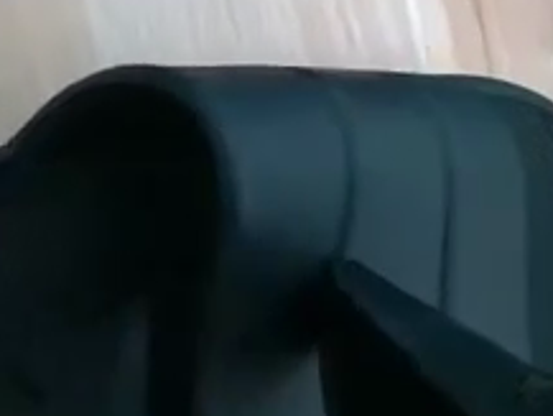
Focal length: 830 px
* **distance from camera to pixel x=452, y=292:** 128 millimeters
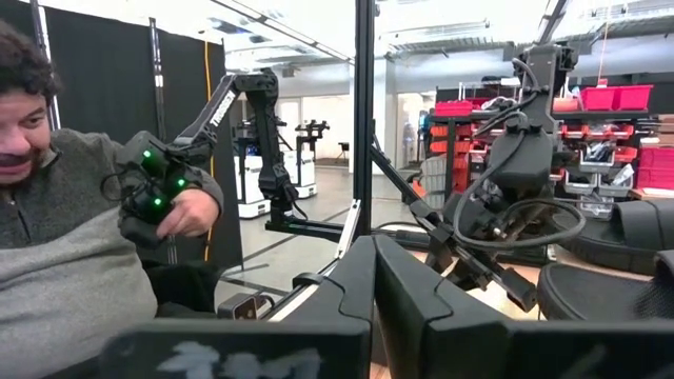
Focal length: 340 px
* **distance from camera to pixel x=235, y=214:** 2792 millimeters
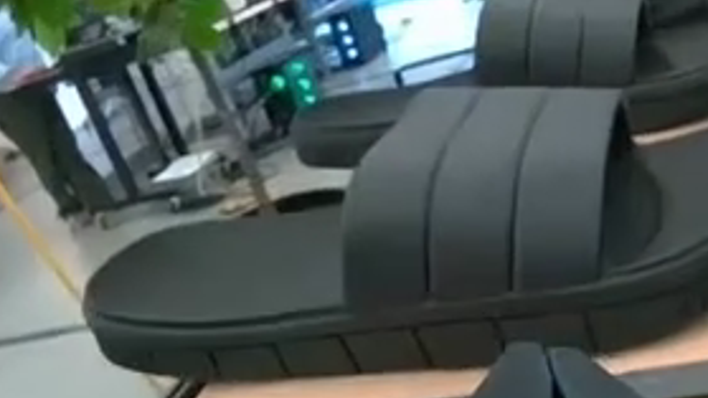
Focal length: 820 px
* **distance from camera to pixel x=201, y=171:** 4000 millimeters
